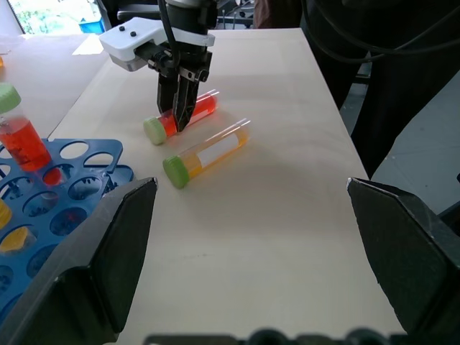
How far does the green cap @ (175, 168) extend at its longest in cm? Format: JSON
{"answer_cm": 3}

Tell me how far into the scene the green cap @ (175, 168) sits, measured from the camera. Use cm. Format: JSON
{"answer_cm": 30}

